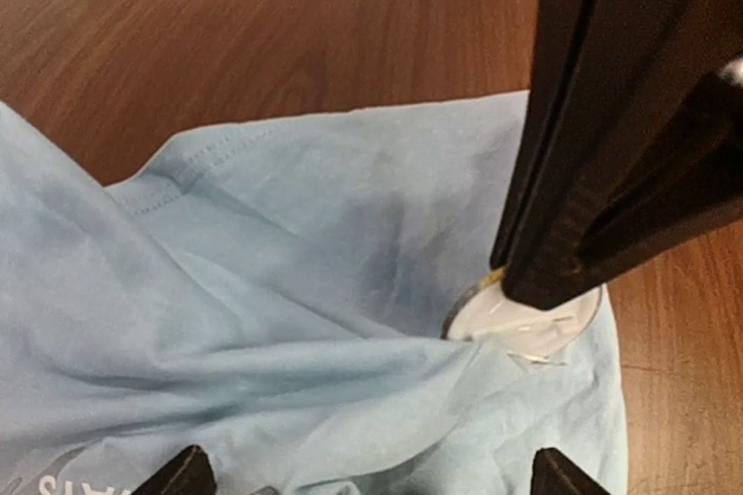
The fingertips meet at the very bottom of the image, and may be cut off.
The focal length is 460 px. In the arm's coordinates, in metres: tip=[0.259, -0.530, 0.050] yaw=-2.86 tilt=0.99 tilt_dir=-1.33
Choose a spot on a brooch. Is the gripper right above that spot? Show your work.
Brooch: at (525, 314)
Where the gripper would land: (367, 480)
Offset right in the picture ≈ 0.034 m
Offset up in the picture ≈ 0.034 m
Picture right, in the arm's axes = (cos(yaw), sin(yaw)) = (cos(-2.86), sin(-2.86)) = (-0.961, -0.278)
Picture up, in the arm's axes = (-sin(yaw), cos(yaw)) = (0.278, -0.961)
Move = offset right × picture right + offset up × picture up = 0.034 × (-0.961, -0.278) + 0.034 × (0.278, -0.961) = (-0.023, -0.042) m
Target = tip + move = (0.259, -0.530) + (-0.023, -0.042) = (0.236, -0.572) m
Distance to move = √((-0.023)² + (-0.042)²) = 0.048 m
Lined up (within 0.02 m)? 0.048 ≥ 0.02, so no
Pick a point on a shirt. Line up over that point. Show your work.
Shirt: at (260, 240)
Where the gripper would land: (367, 480)
Offset right in the picture ≈ -0.039 m
Offset up in the picture ≈ 0.079 m
Picture right, in the arm's axes = (cos(yaw), sin(yaw)) = (cos(-2.86), sin(-2.86)) = (-0.961, -0.278)
Picture up, in the arm's axes = (-sin(yaw), cos(yaw)) = (0.278, -0.961)
Move = offset right × picture right + offset up × picture up = -0.039 × (-0.961, -0.278) + 0.079 × (0.278, -0.961) = (0.059, -0.065) m
Target = tip + move = (0.259, -0.530) + (0.059, -0.065) = (0.318, -0.595) m
Distance to move = √(0.059² + (-0.065)²) = 0.088 m
Lined up before the move (within 0.02 m)? 0.088 ≥ 0.02, so no
